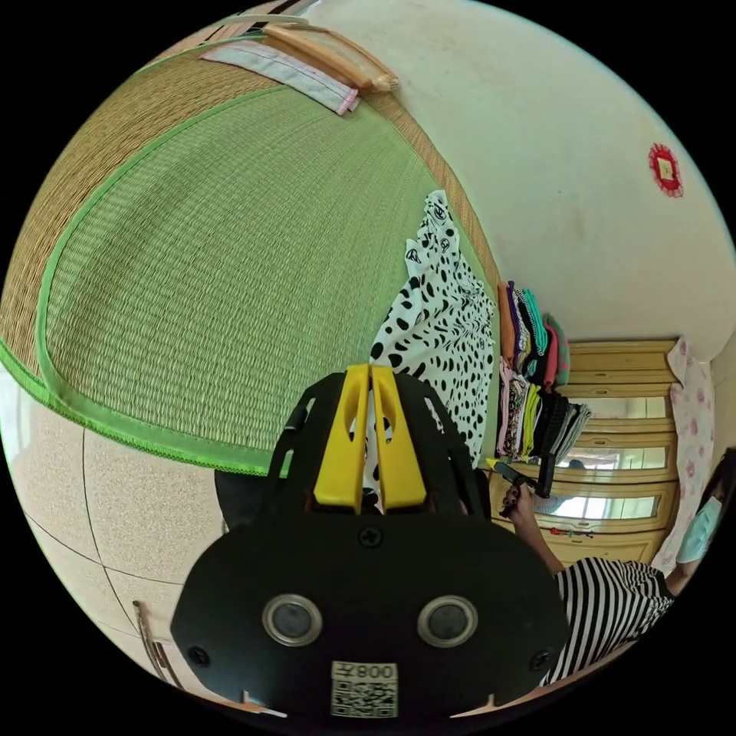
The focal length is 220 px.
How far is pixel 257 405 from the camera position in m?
0.195

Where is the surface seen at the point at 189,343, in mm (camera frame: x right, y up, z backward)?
(-158, 26, -147)

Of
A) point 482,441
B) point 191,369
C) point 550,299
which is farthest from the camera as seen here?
point 550,299

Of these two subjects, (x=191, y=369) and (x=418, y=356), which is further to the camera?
(x=418, y=356)

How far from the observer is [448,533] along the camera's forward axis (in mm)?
47

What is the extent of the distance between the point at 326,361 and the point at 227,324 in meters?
0.121

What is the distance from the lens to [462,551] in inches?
1.66

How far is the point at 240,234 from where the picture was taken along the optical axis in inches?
6.82

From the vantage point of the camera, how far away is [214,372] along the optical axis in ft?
0.541

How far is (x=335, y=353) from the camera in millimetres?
269

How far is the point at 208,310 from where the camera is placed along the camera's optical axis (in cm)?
15.9

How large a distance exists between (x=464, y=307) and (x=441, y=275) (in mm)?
188

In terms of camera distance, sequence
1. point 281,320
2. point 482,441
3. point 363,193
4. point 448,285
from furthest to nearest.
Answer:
1. point 482,441
2. point 448,285
3. point 363,193
4. point 281,320

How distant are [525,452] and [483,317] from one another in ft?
2.468

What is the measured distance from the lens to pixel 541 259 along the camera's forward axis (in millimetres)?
982

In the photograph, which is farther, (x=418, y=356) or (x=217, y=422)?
(x=418, y=356)

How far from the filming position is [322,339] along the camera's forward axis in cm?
25.5

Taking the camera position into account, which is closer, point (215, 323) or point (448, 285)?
point (215, 323)

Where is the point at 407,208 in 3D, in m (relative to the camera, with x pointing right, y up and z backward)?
(0.086, 0.389, -0.417)

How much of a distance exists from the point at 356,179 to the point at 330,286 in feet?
0.808

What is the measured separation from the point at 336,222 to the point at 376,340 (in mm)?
188

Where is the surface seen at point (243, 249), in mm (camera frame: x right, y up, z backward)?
(-132, 128, -178)

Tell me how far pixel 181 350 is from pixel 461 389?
62.8 cm
